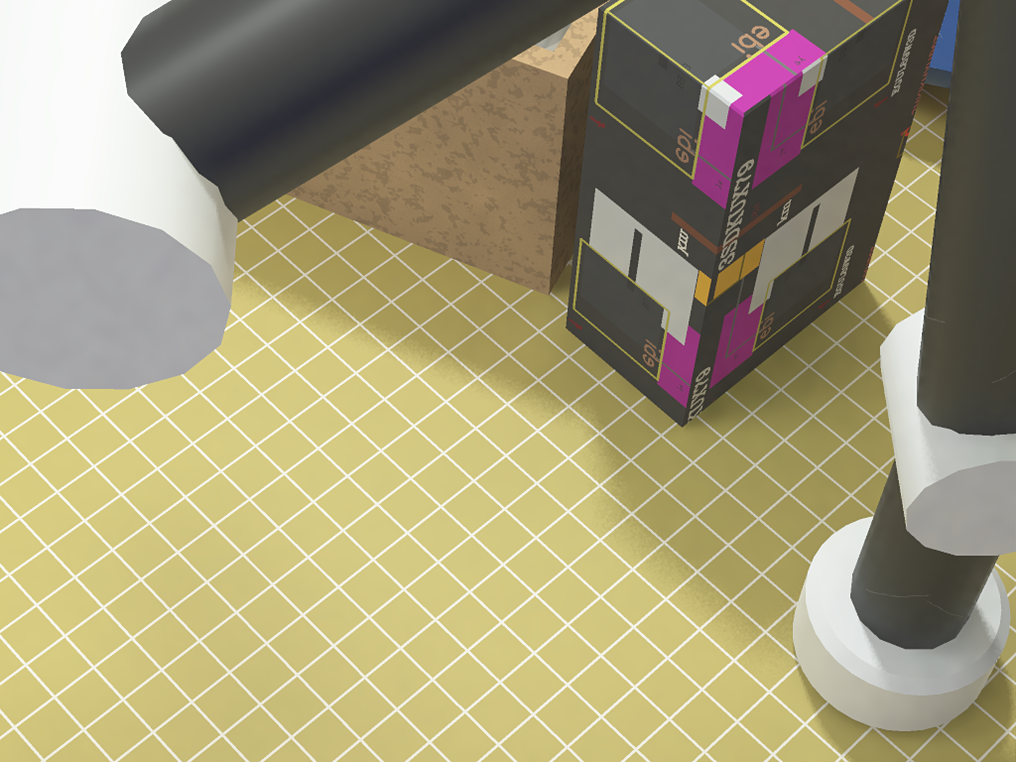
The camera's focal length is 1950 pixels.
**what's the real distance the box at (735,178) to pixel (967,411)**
Roughly 12.3 centimeters.

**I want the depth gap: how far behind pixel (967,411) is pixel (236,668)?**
Roughly 13.5 centimeters.

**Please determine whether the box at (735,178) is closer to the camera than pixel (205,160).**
No.

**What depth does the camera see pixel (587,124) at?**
Roughly 65.2 centimeters.

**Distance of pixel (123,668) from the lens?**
Roughly 65.7 centimeters.

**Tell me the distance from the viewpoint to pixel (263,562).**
Roughly 68.3 centimeters.

